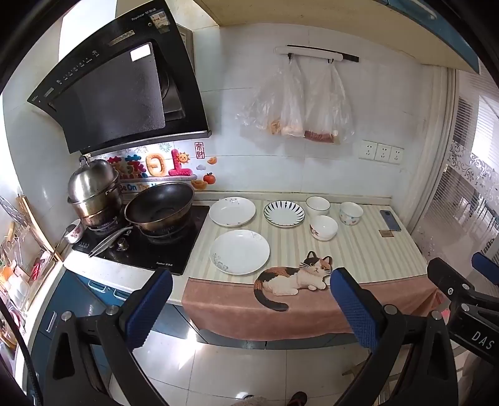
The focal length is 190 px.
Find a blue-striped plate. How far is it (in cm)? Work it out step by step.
Pixel: (284, 213)
Edges: (263, 213), (304, 213)
Span in pixels = 304 - 263 = 41 px
Physical span ~ 17.5 cm
Distance = focal length * physical span / span in pixels = 190 * 17.5 / 41 = 81.1 cm
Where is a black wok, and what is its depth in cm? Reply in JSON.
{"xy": [160, 206], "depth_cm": 75.5}
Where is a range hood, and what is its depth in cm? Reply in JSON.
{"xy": [125, 81], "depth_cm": 39.1}
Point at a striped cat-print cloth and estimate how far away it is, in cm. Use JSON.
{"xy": [359, 250], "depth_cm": 62.3}
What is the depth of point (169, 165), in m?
0.83
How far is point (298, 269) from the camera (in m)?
0.58
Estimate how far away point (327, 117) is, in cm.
57.1
